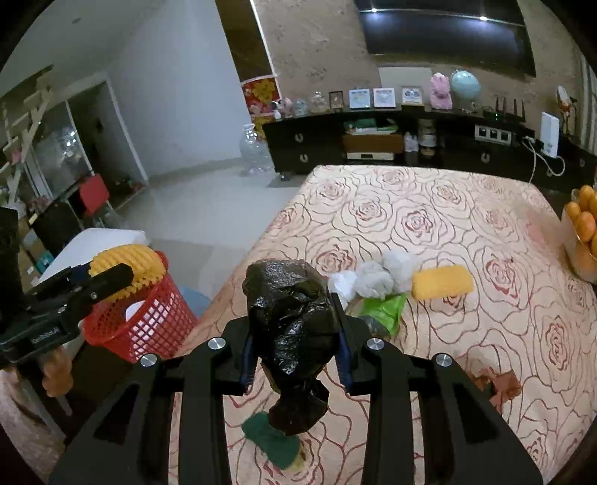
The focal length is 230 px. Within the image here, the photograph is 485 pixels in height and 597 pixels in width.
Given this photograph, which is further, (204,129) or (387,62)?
(204,129)

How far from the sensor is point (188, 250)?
4.098 ft

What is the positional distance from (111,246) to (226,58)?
74.03 inches

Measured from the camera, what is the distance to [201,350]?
2.82 inches

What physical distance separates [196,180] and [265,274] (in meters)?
2.549

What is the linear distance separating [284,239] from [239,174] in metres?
1.794

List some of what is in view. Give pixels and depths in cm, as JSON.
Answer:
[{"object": "crumpled black plastic bag", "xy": [291, 317], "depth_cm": 8.6}, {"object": "rose-patterned table", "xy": [466, 231], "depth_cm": 30.5}]

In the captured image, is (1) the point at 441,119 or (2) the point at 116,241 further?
(1) the point at 441,119

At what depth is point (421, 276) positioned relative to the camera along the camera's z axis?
247 mm

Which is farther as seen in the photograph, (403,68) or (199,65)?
(199,65)

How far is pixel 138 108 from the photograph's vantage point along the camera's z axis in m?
2.162

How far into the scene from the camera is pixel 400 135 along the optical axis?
3.654 feet

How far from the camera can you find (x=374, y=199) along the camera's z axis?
43.4cm

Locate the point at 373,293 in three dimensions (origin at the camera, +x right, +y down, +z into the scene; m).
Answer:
(0.082, 0.051, 0.232)

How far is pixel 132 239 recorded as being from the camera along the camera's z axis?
0.547 metres

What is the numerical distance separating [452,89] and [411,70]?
38.8cm

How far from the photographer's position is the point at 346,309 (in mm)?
255

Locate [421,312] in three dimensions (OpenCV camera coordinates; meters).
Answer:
(0.146, 0.077, 0.233)
